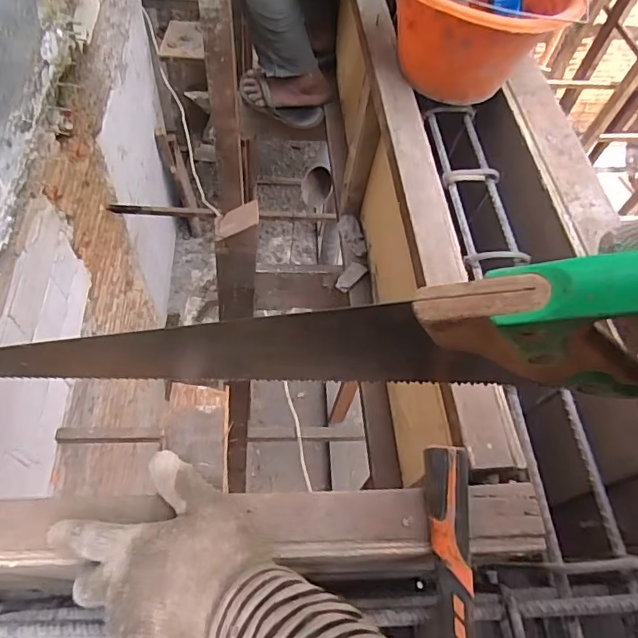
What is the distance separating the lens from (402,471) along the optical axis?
0.876 m

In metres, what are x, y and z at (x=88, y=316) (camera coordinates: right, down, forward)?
(-1.014, -0.027, 2.249)

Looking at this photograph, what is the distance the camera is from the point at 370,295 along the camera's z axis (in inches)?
39.28

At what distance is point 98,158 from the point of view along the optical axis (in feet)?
7.371

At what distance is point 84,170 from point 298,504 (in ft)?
6.586

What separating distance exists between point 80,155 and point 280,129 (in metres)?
1.086

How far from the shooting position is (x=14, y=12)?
4.289ft

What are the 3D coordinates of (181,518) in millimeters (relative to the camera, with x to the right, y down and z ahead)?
(-104, 143, 412)

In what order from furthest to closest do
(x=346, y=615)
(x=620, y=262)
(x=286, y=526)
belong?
(x=286, y=526) → (x=346, y=615) → (x=620, y=262)

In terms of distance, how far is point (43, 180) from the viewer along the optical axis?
162.5 centimetres

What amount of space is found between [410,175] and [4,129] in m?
1.221

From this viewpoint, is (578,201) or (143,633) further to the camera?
(578,201)

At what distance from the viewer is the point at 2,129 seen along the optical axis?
1.300 metres

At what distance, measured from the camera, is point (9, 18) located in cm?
128.6

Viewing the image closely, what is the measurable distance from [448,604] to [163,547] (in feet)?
0.733

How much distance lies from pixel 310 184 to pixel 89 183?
99.4 cm

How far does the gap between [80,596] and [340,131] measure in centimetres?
102.5

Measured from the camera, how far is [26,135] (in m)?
1.440

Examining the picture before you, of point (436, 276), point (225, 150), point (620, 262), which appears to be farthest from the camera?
point (225, 150)

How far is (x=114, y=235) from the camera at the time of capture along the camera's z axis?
2560mm

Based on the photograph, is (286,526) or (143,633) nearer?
(143,633)

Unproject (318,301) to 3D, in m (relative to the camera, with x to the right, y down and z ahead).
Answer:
(-0.006, -0.047, 1.118)
